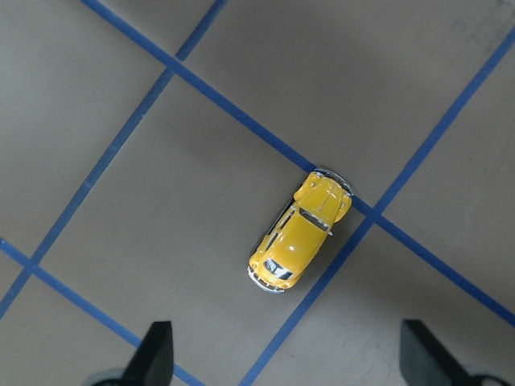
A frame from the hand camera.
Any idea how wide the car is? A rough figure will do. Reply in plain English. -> Roughly 2 inches.
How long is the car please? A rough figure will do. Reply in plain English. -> My estimate is 5 inches.
